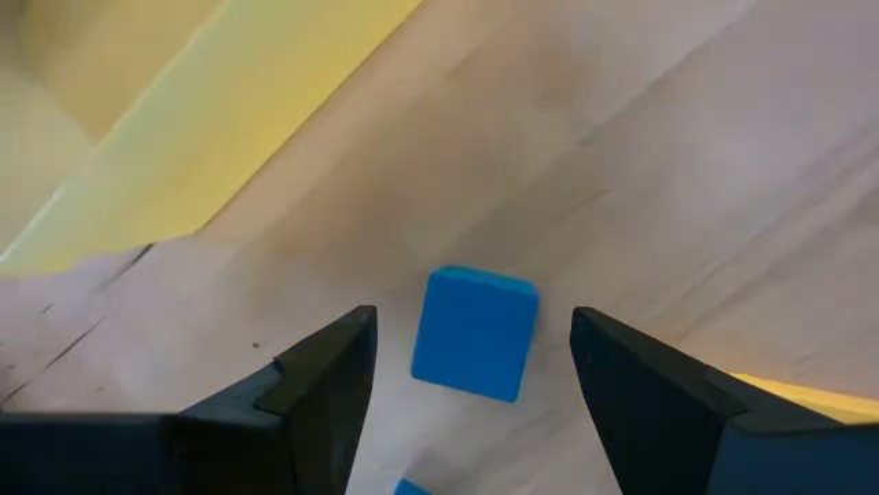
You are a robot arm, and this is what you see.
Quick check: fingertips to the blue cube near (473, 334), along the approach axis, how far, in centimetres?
1.7 cm
